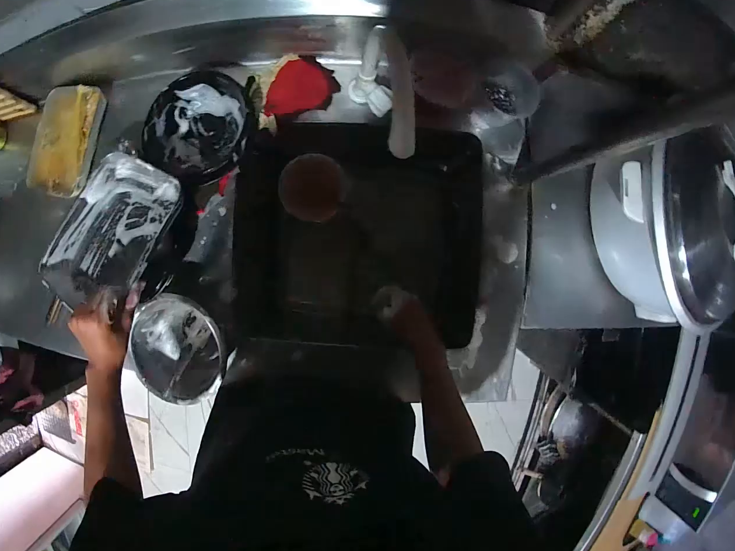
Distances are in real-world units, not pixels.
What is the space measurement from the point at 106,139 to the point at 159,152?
0.690 ft

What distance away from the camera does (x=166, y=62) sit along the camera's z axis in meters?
0.560

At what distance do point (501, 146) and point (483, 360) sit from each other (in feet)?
1.346

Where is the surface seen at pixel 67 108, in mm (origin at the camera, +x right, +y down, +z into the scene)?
(-626, -359, 503)

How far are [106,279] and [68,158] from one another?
0.342 metres

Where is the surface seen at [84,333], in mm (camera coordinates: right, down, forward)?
(-366, 81, 358)

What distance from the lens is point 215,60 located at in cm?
57.9

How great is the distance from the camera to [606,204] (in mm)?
564

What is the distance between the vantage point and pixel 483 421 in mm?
1574

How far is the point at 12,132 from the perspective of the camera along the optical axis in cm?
51.3

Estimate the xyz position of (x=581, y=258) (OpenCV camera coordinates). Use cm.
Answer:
(47.6, -3.2, 69.0)

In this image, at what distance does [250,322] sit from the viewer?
960 mm

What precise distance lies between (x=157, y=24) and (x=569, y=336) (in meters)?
1.378

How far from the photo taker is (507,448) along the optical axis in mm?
1590

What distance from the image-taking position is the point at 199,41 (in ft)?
1.839

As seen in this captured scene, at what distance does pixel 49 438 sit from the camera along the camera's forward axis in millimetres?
1391

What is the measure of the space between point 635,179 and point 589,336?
667 mm
